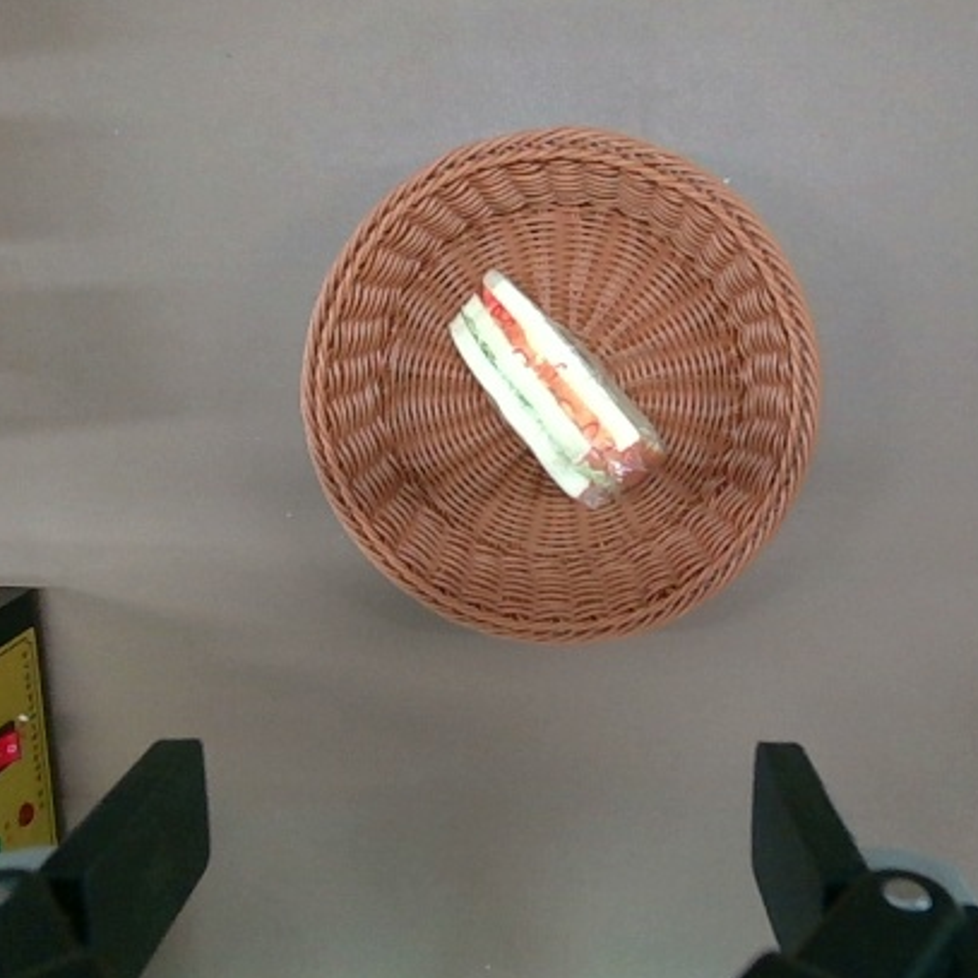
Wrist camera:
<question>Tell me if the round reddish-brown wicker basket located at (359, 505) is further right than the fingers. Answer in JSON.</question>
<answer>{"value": false}</answer>
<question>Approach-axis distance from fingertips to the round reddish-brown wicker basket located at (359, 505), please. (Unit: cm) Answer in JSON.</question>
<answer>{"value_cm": 38.5}</answer>
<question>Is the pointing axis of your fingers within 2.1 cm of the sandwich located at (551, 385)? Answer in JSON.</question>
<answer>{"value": false}</answer>
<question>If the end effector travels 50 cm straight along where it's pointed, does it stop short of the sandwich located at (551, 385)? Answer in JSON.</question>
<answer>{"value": false}</answer>
